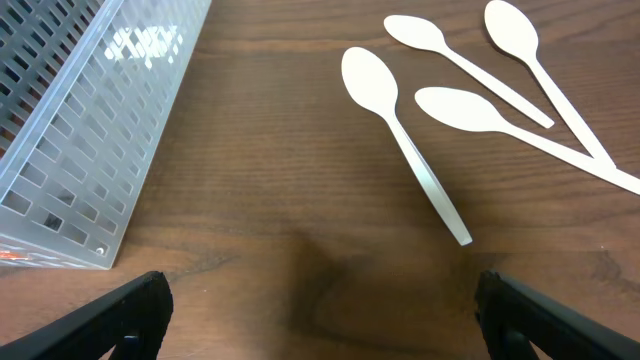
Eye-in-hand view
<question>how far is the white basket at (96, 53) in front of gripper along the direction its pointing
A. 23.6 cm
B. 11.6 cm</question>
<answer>B.</answer>
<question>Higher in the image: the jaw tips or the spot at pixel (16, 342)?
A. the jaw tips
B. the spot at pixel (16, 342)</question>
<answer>A.</answer>
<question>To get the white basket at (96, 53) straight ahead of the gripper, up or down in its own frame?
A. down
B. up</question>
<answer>B.</answer>
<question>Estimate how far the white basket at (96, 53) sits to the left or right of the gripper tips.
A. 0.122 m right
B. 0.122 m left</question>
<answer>B.</answer>
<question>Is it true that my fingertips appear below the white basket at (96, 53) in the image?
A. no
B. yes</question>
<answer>B.</answer>
